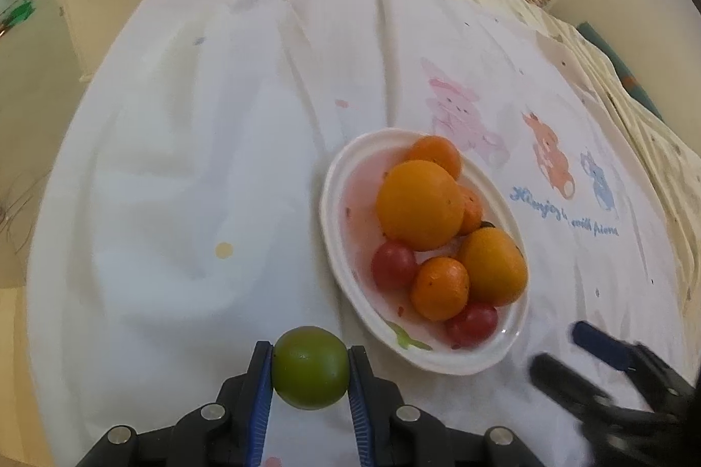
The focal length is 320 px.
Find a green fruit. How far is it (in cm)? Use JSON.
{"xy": [311, 364], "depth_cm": 10.5}
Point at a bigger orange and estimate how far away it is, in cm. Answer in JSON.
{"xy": [418, 205], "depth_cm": 18.3}
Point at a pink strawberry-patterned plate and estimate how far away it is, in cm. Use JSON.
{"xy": [351, 226], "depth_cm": 21.2}
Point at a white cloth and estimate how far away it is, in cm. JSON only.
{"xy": [214, 115], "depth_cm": 18.7}
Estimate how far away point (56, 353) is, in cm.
14.5
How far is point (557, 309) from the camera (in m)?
0.244
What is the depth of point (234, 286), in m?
0.167
